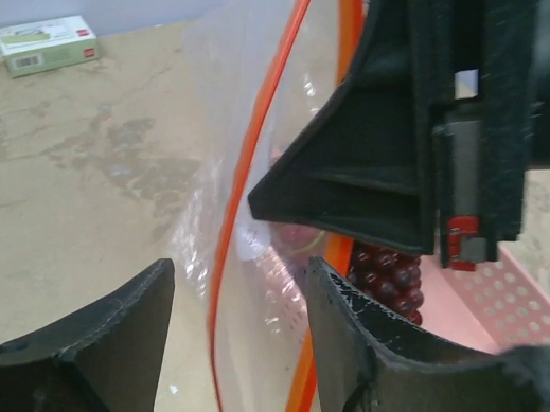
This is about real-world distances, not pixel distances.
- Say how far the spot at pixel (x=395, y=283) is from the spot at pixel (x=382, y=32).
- It's about 29.7 centimeters.
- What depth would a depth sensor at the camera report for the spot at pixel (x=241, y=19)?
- Maybe 66.7 centimeters.
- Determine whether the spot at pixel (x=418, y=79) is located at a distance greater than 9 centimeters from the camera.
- yep
